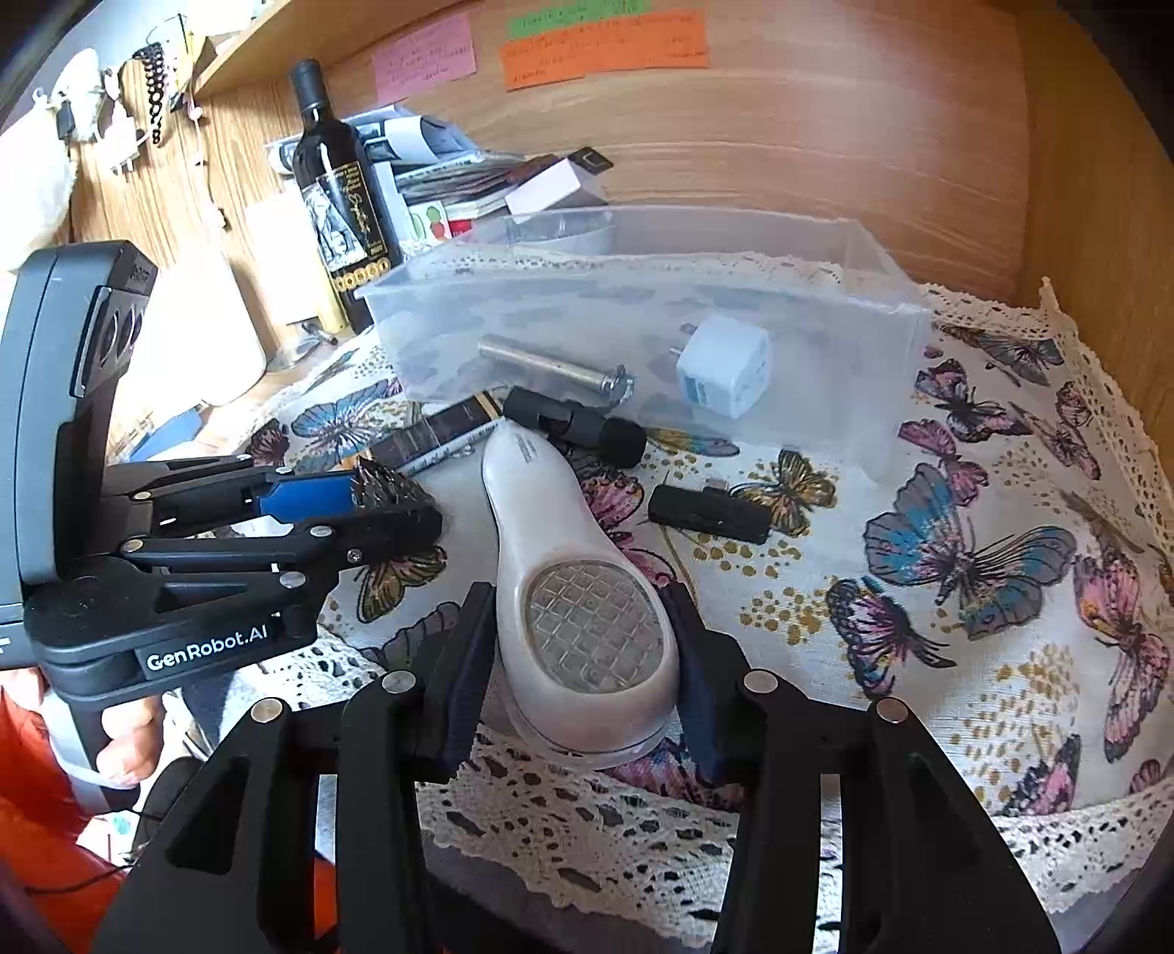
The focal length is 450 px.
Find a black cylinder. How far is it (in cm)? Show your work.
Location: (578, 425)
Edge pixels: (504, 398), (643, 452)
Size in pixels = √((643 − 504)² + (452 − 398)²) = 149 px
Physical size ≈ 6.1 cm
Depth = focal length × physical size ÷ size in pixels = 450 × 6.1 ÷ 149 = 18.4 cm
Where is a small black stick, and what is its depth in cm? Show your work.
Location: (708, 508)
Edge pixels: (650, 495), (771, 519)
Size in pixels = √((771 − 650)² + (519 − 495)²) = 123 px
Physical size ≈ 4.5 cm
Depth = focal length × physical size ÷ size in pixels = 450 × 4.5 ÷ 123 = 16.5 cm
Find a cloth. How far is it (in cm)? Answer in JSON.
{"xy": [662, 828], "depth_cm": 8.1}
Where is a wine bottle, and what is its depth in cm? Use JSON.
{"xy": [341, 205], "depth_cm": 29.1}
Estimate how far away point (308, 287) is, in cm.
39.1
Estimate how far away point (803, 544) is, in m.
0.140
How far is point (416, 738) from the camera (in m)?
0.066
